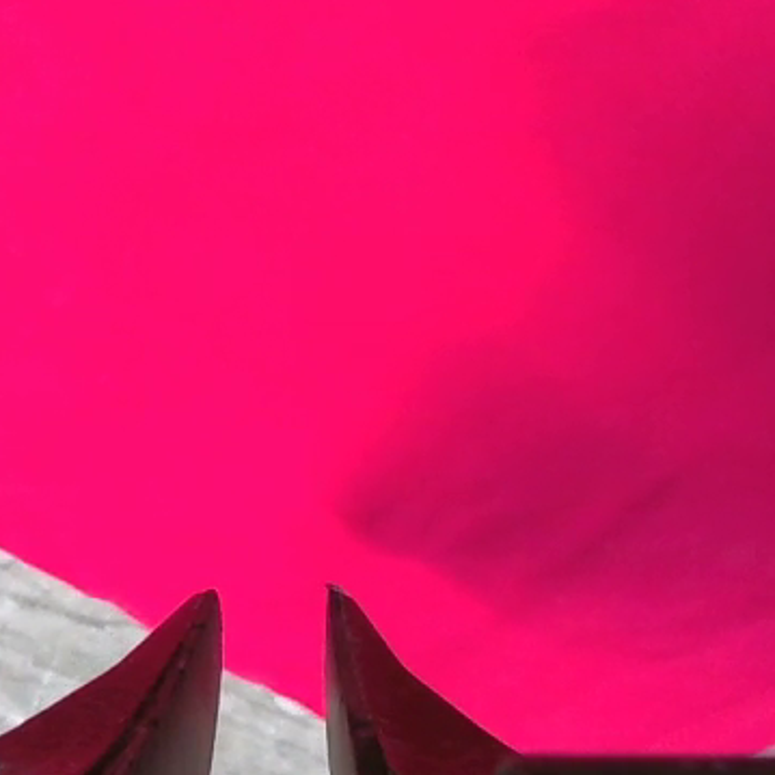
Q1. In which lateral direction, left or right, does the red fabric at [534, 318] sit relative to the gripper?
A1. right

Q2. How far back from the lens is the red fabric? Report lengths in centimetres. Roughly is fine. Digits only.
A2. 15

